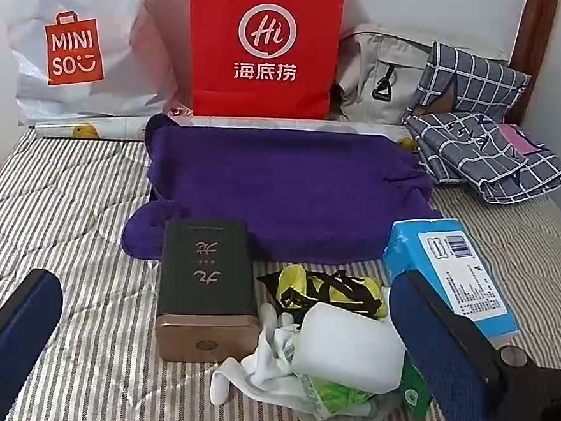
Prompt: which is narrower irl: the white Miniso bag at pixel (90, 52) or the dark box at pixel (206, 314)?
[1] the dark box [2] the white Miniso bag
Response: [1] the dark box

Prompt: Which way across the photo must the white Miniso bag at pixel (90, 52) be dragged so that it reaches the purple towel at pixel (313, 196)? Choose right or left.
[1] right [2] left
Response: [1] right

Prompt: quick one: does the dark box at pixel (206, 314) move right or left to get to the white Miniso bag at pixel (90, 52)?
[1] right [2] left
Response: [2] left

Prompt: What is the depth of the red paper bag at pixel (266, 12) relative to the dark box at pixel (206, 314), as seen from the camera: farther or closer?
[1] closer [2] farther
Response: [2] farther

